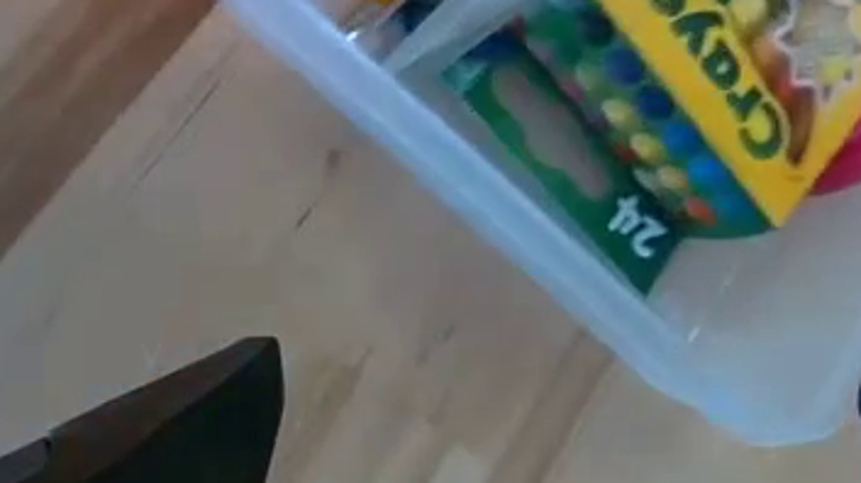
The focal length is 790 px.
Input: How far forward of the tool tip is the crayon pack at (745,30), along the tool axis?
(1) 0.007 m
(2) 0.024 m
(3) 0.043 m
(4) 0.013 m
Output: (3) 0.043 m
Input: How far is the crayon pack at (745,30) laterally from where the fingertips are?
(1) right by 0.029 m
(2) left by 0.029 m
Output: (1) right by 0.029 m
Input: As viewed from the wrist camera, by how much is the crayon pack at (745,30) above or below the gripper's line?
(1) up by 0.044 m
(2) down by 0.044 m
Output: (1) up by 0.044 m
